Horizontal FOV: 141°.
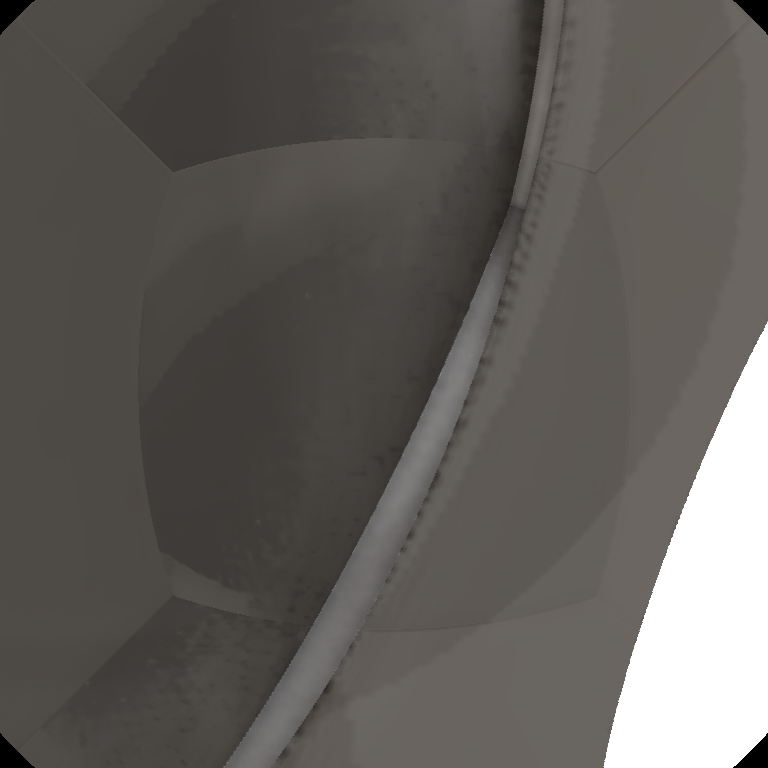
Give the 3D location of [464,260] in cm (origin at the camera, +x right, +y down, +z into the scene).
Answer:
(16.6, -25.4, 59.5)

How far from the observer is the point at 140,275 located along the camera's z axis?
0.208ft

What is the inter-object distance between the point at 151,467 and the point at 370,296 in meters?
0.18

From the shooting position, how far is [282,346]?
14.5 cm

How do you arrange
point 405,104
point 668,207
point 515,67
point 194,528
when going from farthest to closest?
point 515,67, point 405,104, point 194,528, point 668,207

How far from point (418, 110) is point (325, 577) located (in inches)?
24.90

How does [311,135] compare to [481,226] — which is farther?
[481,226]

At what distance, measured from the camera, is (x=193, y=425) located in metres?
0.10

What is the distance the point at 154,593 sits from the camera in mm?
96

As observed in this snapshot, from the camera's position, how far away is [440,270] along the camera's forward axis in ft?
1.36

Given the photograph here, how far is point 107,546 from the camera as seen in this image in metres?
0.07

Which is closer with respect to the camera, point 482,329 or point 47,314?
point 47,314

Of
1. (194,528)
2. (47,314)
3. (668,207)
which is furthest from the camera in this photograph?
(194,528)

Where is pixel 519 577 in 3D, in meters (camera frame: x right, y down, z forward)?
(0.015, 0.021, 0.027)

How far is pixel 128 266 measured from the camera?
59 millimetres

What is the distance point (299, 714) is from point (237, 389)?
84.5cm

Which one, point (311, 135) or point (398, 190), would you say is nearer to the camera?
point (311, 135)

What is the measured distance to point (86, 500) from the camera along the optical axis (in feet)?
0.20

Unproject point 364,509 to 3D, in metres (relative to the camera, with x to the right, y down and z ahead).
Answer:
(-0.038, 0.243, 0.572)

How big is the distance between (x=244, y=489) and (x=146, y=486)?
0.232 feet

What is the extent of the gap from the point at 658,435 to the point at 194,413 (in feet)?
0.41

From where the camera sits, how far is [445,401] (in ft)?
2.95

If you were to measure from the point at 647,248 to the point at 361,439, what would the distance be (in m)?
0.34
